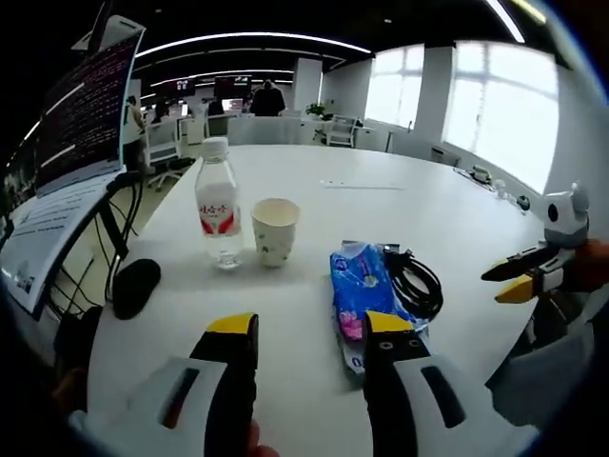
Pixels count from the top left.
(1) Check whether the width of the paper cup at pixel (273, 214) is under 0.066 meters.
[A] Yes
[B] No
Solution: [A]
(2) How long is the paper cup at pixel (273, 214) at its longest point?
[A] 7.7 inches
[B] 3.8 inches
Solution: [B]
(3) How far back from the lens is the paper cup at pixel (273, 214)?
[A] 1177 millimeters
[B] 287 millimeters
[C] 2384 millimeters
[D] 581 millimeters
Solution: [B]
